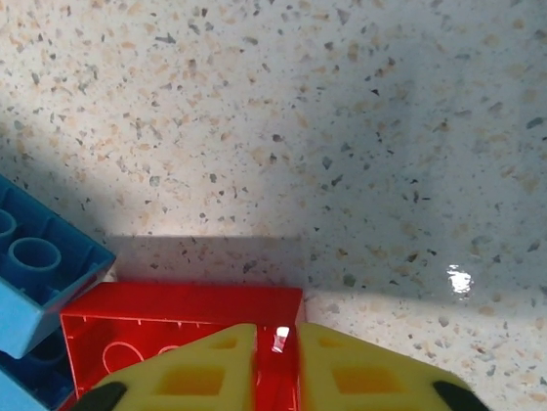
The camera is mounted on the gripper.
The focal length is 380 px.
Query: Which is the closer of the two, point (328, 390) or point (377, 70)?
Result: Point (328, 390)
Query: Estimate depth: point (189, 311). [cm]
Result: About 10.1 cm
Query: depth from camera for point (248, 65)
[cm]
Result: About 9.5 cm
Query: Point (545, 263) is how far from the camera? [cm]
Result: About 9.6 cm
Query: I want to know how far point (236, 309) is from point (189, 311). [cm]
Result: About 1.3 cm
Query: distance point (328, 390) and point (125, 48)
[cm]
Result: About 9.4 cm
